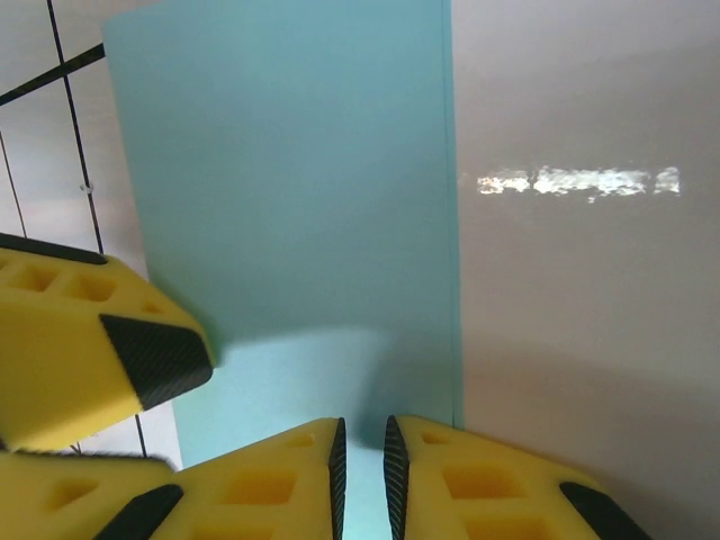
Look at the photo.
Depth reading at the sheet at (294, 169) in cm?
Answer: roughly 9 cm
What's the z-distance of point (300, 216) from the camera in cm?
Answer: roughly 9 cm
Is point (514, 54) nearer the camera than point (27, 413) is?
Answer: yes
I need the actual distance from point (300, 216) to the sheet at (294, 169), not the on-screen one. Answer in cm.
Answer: roughly 1 cm
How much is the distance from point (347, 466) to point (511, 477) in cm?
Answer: roughly 5 cm
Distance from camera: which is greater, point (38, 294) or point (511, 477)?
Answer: point (38, 294)
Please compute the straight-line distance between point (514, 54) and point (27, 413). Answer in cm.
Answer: roughly 12 cm
